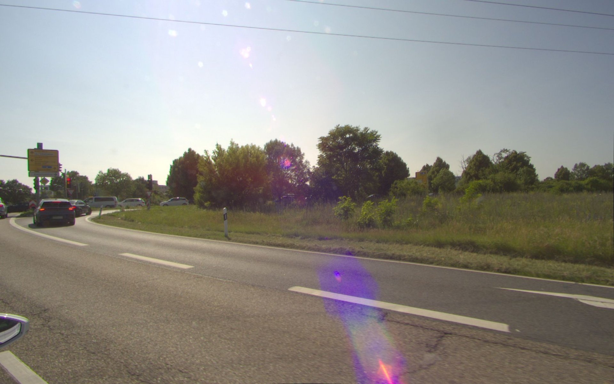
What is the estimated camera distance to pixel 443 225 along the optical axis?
41.7 ft

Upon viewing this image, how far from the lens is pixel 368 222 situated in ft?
42.4

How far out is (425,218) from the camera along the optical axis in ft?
43.7

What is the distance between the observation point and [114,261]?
752 centimetres

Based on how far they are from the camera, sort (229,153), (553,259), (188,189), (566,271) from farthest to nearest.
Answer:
(188,189)
(229,153)
(553,259)
(566,271)

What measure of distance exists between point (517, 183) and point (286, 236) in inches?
2002

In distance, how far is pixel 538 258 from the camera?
8.07 metres

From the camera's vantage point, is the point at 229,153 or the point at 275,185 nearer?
the point at 229,153

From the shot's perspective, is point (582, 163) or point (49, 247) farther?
point (582, 163)

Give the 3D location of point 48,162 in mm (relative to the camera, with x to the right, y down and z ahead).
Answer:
(-27218, -3550, 32982)

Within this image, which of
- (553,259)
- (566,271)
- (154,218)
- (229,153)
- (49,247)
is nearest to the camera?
(566,271)

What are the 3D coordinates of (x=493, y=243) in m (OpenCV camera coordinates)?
(5.22, 1.22, 8.80)

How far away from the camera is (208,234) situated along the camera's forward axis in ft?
42.8

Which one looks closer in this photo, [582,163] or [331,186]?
[331,186]

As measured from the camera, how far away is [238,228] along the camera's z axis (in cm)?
1502

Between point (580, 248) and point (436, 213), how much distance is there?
20.6ft

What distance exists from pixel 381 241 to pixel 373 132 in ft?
101

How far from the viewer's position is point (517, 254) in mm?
8338

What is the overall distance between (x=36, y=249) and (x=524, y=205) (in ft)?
87.4

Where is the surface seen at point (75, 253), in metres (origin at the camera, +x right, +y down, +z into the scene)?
(-6.32, 1.47, 8.57)

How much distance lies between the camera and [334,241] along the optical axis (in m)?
11.0

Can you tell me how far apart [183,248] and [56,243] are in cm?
479

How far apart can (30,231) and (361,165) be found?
1155 inches
